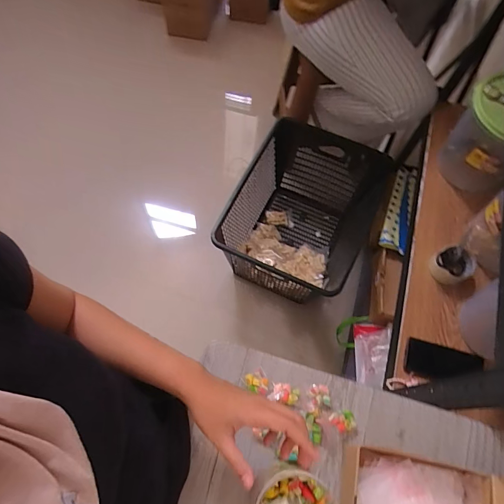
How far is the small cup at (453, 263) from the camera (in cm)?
82.6
